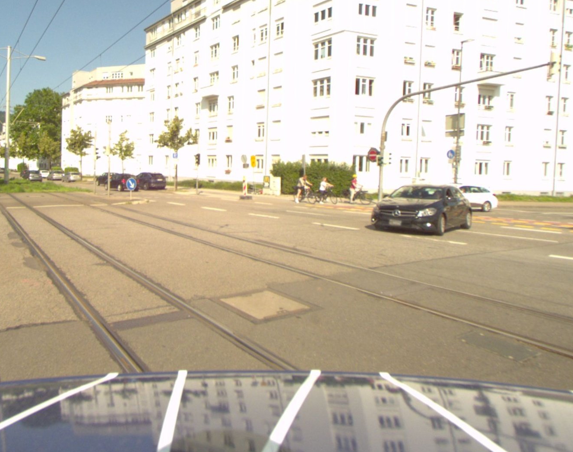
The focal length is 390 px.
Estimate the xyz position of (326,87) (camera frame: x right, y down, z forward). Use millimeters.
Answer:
(2666, -10195, 29609)

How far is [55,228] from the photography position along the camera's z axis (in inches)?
387

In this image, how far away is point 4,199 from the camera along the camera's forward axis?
684 inches

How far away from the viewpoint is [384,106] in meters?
30.3

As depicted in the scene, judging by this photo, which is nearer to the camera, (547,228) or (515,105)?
(547,228)

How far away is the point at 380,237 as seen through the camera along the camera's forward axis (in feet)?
40.1

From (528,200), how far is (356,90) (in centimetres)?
1530

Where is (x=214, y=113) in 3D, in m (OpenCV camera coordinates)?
(-7.81, -12.08, 41.07)

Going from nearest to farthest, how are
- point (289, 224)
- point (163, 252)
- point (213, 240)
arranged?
1. point (163, 252)
2. point (213, 240)
3. point (289, 224)

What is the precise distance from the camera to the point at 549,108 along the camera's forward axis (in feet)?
129

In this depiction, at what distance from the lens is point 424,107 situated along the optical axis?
32175 millimetres

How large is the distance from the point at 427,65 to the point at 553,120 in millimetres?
14310

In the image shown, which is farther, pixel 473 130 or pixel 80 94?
pixel 80 94

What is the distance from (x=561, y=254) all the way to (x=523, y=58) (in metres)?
31.7

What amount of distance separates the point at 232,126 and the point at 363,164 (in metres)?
13.2

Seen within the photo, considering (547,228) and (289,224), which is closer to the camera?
(289,224)

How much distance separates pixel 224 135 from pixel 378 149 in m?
14.4

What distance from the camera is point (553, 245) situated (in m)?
13.1

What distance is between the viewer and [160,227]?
10.7 m

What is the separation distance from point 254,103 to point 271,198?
11.0 metres

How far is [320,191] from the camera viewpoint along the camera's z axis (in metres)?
24.9

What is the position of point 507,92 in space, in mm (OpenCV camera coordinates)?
(17061, -11048, 36402)

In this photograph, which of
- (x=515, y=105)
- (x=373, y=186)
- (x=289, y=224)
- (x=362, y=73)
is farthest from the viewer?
(x=515, y=105)
